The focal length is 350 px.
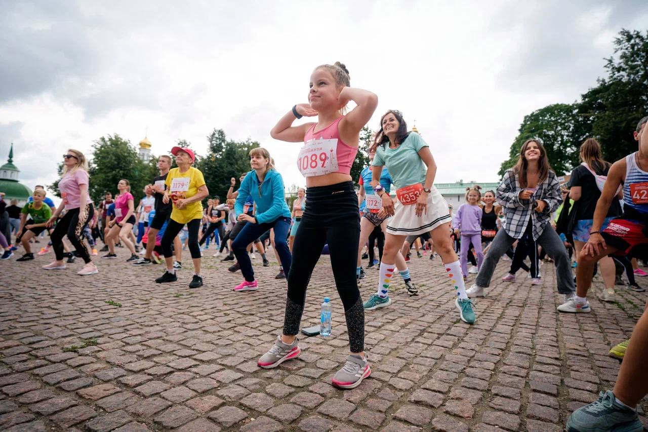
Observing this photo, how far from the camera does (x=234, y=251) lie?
5273 millimetres

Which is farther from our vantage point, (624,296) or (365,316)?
(624,296)

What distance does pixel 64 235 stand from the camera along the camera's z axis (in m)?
7.09

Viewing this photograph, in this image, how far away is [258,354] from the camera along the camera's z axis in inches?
113

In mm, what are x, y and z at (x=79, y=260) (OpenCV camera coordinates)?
(-6705, 1223, 9586)

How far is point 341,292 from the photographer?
2504 mm

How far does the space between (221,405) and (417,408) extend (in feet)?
3.76

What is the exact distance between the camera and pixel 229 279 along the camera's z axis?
6801 mm

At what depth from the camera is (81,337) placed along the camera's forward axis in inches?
125

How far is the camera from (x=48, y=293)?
4996 millimetres

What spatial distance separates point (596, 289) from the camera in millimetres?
6363

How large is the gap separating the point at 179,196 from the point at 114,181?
4909 cm

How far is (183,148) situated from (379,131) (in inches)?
149

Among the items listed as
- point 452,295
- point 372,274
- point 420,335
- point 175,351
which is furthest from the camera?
point 372,274

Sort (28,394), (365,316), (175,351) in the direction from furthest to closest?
(365,316) → (175,351) → (28,394)

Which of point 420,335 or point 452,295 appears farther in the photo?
point 452,295

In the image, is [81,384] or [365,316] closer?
[81,384]

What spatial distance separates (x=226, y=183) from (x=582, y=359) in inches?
1778

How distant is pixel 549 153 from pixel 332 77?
1732 inches

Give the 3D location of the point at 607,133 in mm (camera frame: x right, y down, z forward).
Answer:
(18917, -5468, 23281)

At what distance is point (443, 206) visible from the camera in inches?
164

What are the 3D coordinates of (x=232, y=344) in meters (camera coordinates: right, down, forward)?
(-0.81, 1.14, 3.10)

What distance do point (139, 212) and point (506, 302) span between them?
11331 mm
